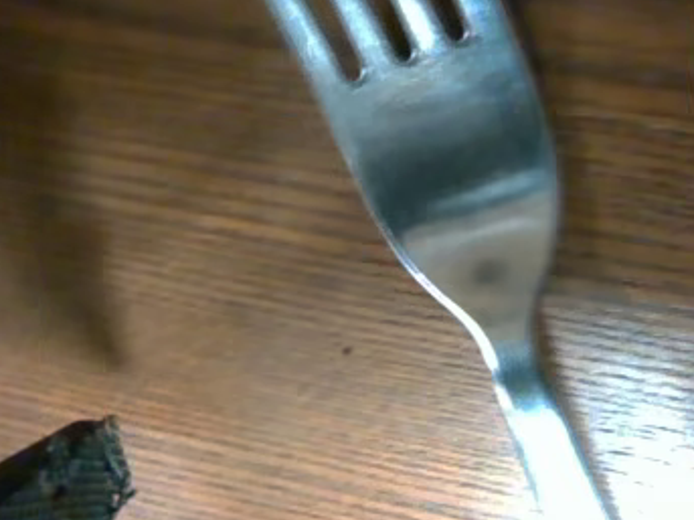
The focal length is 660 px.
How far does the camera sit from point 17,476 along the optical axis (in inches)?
3.19

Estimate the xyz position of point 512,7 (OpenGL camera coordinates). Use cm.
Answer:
(2.1, 3.1, -7.8)

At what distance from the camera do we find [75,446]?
0.092 m

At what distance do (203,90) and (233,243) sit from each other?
0.023 metres

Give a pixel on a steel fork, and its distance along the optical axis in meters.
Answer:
(448, 158), 0.086 meters

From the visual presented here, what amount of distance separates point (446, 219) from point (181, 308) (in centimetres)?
4.7

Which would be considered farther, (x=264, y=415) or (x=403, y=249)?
(x=264, y=415)

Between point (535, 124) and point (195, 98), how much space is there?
4.8 cm

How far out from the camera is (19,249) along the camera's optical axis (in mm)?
114

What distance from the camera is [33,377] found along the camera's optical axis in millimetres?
125

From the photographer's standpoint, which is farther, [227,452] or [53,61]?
[227,452]

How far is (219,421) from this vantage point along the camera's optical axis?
0.118 metres

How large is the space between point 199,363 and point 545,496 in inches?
2.38

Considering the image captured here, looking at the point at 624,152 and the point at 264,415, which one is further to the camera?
the point at 264,415

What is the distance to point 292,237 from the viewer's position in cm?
9.9

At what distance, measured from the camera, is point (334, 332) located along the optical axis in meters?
0.104

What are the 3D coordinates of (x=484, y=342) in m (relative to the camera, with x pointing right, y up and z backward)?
(0.021, -0.012, -0.097)

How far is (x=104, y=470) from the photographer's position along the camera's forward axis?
0.100m
